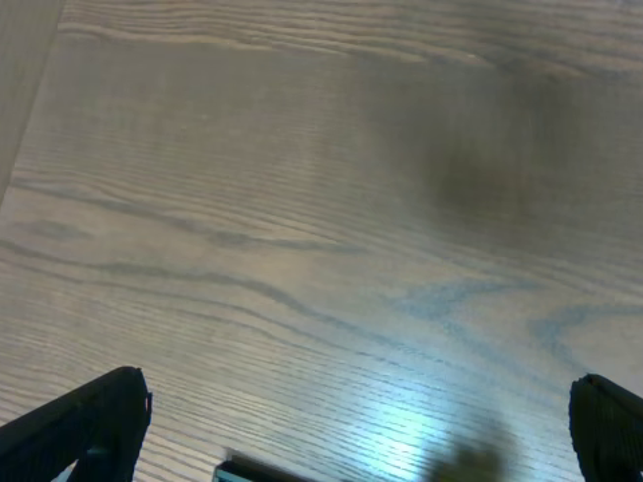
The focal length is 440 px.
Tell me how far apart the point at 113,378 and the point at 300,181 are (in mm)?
332

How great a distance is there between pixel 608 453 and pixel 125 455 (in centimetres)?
9.5

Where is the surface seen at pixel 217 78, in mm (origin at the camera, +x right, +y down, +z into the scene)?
(-106, -167, 458)

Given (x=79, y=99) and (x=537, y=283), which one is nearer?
(x=537, y=283)

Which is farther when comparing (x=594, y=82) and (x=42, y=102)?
(x=42, y=102)

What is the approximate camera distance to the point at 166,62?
48.2 cm

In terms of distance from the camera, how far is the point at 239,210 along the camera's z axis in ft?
1.401

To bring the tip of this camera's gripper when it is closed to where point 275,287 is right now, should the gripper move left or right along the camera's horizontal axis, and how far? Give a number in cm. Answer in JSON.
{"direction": "left", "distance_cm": 4.9}

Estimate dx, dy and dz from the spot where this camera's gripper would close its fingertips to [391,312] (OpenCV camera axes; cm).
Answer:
(5.2, 2.7, 27.1)

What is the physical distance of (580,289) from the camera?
0.320m

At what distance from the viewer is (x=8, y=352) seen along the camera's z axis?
1.626ft

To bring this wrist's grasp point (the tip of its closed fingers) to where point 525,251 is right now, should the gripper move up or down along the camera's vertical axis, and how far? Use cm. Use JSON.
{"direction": "up", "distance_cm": 2.6}

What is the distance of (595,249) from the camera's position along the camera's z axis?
320 mm

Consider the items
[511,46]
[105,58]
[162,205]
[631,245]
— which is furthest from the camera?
[105,58]

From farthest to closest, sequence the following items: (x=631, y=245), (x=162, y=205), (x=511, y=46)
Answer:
1. (x=162, y=205)
2. (x=511, y=46)
3. (x=631, y=245)

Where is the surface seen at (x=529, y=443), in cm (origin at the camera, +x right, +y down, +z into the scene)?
(16.0, 15.6, 31.8)

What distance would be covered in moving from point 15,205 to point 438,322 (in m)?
0.486

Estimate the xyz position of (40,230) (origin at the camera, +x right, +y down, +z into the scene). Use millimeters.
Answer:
(-307, -11, 505)

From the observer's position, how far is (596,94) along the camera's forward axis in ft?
1.105

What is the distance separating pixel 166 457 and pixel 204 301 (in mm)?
147

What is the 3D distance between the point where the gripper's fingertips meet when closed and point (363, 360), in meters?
0.284

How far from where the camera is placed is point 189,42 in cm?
47.7

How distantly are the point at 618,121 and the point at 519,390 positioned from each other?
23.0 centimetres

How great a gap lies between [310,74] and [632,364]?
37.2cm

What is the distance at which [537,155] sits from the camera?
344 millimetres

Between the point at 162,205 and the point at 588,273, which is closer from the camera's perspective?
the point at 588,273

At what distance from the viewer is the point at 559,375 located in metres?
0.317
